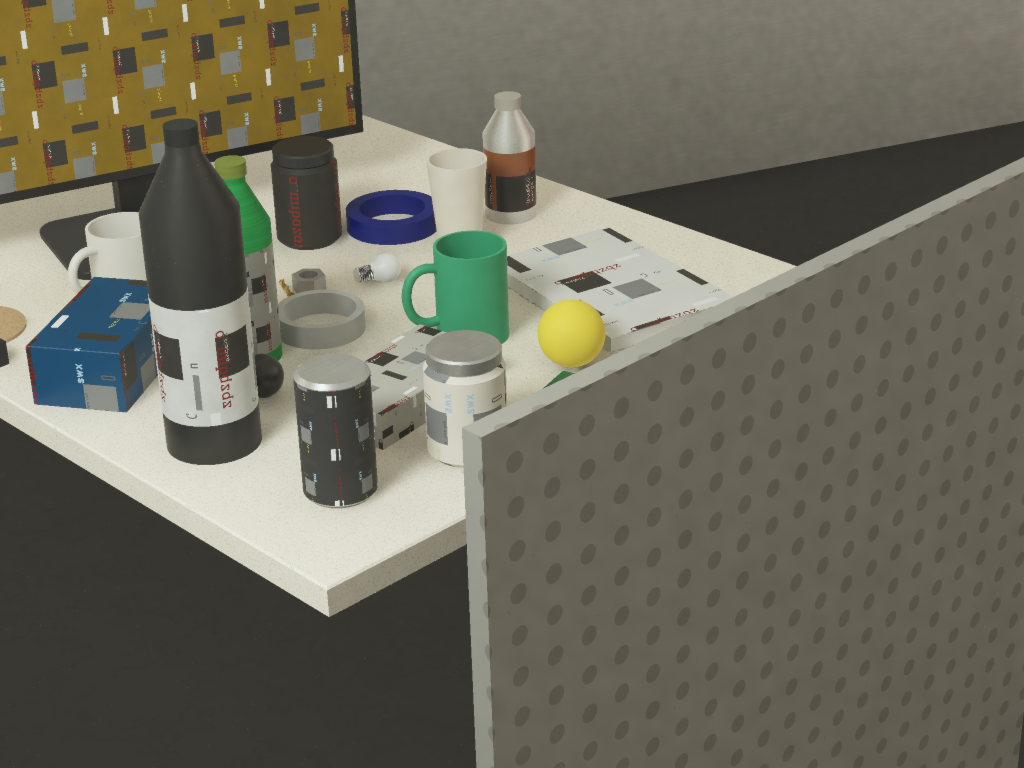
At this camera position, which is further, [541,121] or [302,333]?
[541,121]

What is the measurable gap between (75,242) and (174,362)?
539 millimetres

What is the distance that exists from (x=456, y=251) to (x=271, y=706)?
1.237m

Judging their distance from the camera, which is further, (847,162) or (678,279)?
(847,162)

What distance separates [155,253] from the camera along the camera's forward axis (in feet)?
5.714

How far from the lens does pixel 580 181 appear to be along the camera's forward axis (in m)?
4.787

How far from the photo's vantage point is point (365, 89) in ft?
14.673

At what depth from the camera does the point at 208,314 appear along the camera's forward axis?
5.777 ft

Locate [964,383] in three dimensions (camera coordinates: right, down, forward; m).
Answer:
(0.418, 0.000, 1.861)

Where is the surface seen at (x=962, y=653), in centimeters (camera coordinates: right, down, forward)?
(45.5, 27.2, 203.3)

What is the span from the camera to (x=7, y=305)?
214.7cm

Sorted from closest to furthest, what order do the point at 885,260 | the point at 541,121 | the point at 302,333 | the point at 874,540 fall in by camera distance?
the point at 885,260, the point at 874,540, the point at 302,333, the point at 541,121

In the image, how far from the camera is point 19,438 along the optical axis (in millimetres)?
3842

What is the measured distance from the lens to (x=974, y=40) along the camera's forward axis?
199.20 inches

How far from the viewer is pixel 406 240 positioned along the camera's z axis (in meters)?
2.264

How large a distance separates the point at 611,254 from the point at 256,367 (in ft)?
1.497

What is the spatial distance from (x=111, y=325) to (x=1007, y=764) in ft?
3.512
